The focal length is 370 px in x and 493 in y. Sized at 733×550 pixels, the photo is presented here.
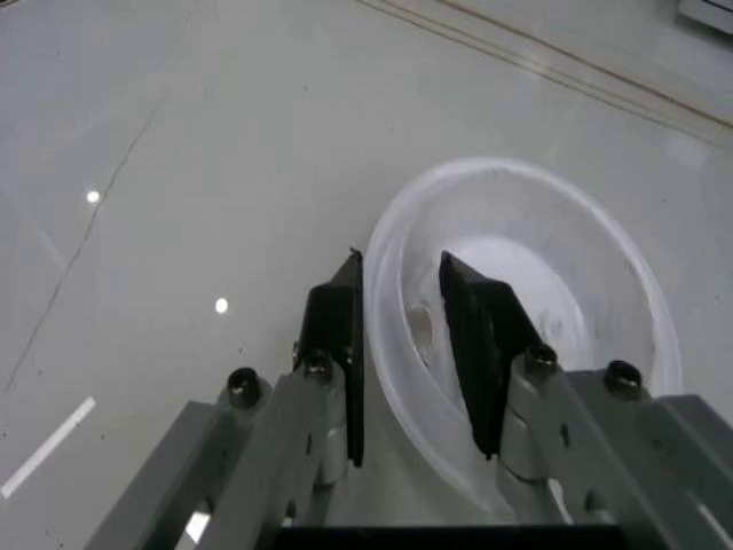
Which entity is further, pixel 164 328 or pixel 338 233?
pixel 338 233

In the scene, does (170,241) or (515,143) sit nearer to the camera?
(170,241)

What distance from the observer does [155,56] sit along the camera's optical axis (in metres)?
0.194

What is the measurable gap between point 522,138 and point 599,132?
4.4 centimetres

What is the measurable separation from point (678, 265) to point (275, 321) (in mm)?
165

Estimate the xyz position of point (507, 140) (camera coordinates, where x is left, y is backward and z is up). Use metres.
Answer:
(-0.072, -0.184, 0.051)

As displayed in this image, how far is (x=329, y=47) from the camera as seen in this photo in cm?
20.9

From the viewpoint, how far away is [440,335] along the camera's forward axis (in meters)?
0.147

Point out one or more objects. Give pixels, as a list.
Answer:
- clear lid (566, 312)

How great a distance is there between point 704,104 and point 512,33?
0.111 m

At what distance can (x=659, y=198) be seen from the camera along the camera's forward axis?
6.77 inches

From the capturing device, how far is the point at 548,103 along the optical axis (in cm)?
20.0

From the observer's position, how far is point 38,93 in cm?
17.4

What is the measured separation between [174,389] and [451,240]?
11.8 centimetres

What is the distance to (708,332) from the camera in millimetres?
140

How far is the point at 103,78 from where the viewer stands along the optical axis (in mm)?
183

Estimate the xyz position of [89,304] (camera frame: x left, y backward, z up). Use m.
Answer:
(0.095, -0.128, -0.007)

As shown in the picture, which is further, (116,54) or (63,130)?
(116,54)
